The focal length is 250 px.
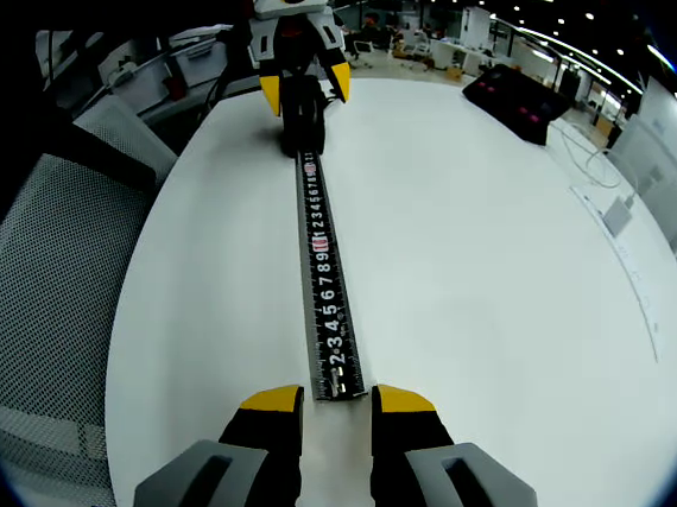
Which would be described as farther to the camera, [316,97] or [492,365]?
[316,97]

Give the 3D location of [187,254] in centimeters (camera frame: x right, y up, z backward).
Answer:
(-12.8, 0.0, -18.5)

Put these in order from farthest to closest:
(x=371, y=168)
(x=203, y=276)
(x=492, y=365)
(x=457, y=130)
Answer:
(x=457, y=130) > (x=371, y=168) > (x=203, y=276) > (x=492, y=365)

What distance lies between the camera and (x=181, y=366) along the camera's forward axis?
129mm

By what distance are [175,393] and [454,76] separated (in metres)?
4.365

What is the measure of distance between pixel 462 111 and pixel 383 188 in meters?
0.306

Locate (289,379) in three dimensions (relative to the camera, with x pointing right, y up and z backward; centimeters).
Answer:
(-2.8, -7.1, -12.8)

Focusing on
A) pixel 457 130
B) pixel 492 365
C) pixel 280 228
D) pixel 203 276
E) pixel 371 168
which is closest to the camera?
pixel 492 365

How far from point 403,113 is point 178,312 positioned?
1.238 feet

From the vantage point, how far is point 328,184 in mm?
226

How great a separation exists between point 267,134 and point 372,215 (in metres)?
0.215

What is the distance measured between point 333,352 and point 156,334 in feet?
0.428

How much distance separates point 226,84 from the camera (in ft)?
2.599

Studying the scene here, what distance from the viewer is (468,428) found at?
0.104 meters

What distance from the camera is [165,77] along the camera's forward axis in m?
0.768

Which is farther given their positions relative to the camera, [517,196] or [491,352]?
[517,196]

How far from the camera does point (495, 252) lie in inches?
6.96

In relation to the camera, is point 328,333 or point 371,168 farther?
point 371,168

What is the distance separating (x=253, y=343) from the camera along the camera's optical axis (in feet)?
0.460

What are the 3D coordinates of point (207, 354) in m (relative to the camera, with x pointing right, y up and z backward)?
(-0.083, -0.063, -0.135)

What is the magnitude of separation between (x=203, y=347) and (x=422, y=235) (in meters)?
0.176

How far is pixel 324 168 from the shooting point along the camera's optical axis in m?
0.242

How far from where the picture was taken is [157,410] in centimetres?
10.8
